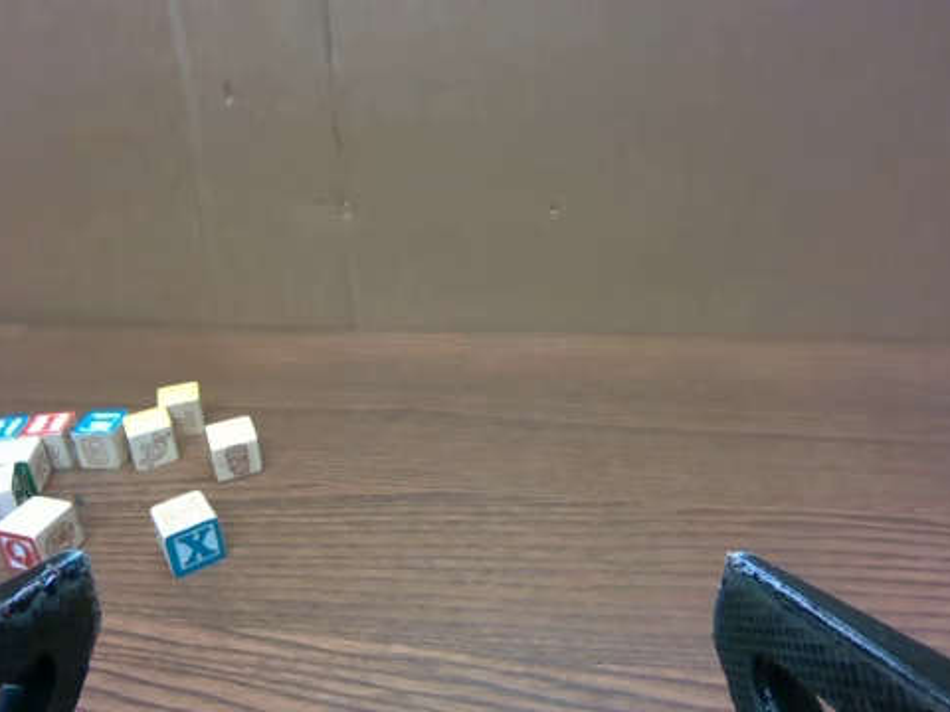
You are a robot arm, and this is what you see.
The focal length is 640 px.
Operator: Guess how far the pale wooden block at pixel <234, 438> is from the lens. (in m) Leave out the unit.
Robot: 0.429
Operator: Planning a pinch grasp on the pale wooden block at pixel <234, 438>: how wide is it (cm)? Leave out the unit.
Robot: 3.1
